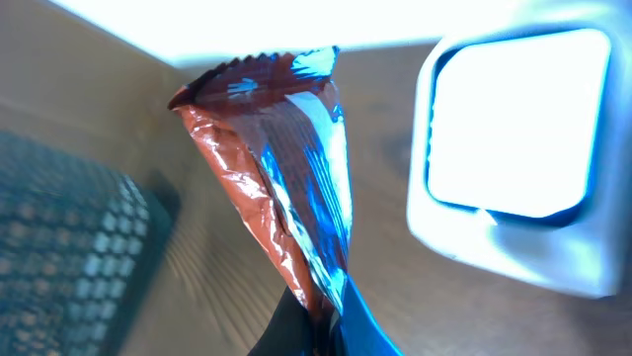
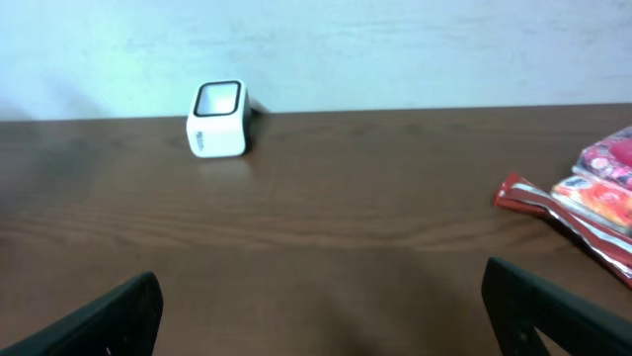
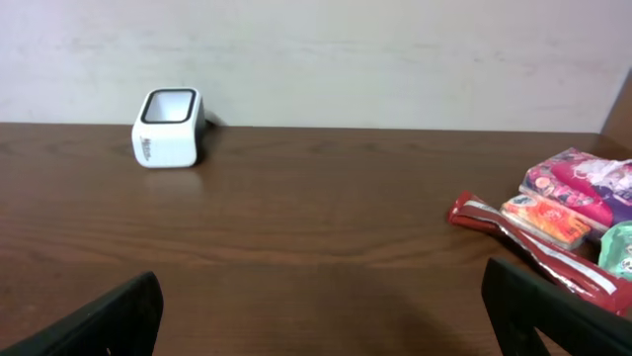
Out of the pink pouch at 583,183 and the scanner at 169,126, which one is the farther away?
scanner
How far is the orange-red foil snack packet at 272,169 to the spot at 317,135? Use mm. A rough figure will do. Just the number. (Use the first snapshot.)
15
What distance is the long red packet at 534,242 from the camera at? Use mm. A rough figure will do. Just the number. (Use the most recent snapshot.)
316
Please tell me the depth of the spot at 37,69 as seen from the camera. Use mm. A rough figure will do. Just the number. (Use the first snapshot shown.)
628
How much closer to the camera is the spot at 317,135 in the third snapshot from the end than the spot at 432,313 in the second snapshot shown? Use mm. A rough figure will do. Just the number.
201
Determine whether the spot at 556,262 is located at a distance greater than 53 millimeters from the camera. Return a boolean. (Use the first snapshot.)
true
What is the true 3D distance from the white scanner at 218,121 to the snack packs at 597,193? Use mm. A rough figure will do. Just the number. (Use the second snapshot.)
481
